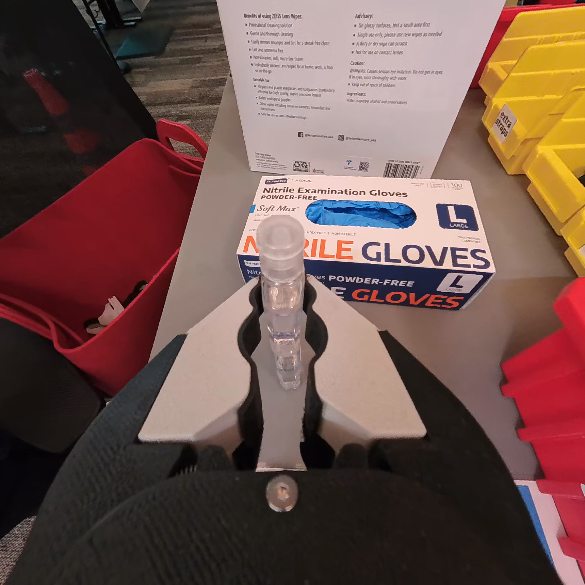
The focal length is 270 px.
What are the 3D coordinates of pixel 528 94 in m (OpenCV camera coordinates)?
(0.302, -0.253, 0.367)

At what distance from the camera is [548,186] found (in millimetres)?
302

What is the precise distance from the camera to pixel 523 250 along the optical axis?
0.994 ft

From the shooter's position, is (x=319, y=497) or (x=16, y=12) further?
(x=16, y=12)

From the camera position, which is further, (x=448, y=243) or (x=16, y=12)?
(x=16, y=12)

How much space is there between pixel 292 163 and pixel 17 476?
773 millimetres

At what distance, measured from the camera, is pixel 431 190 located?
0.268m

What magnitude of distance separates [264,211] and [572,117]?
12.87 inches

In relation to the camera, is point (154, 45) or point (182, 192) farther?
point (154, 45)

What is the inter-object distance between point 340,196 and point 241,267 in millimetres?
118

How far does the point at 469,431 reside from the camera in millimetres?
64

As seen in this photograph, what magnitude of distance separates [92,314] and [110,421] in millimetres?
670

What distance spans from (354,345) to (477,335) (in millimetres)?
223

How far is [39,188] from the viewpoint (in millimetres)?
472

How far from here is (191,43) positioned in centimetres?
290.8

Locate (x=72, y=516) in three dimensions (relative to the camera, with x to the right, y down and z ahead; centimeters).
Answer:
(-4.1, 4.1, 4.8)

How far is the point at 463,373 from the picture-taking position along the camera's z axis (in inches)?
9.28

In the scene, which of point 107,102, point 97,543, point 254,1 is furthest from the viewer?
point 107,102

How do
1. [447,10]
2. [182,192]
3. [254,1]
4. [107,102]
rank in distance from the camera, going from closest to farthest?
[447,10] → [254,1] → [107,102] → [182,192]

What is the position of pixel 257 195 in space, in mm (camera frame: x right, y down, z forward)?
(-36, -99, 285)

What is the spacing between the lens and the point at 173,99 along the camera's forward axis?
2.253 m

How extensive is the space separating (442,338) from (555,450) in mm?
102

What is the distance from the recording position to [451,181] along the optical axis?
0.274 m
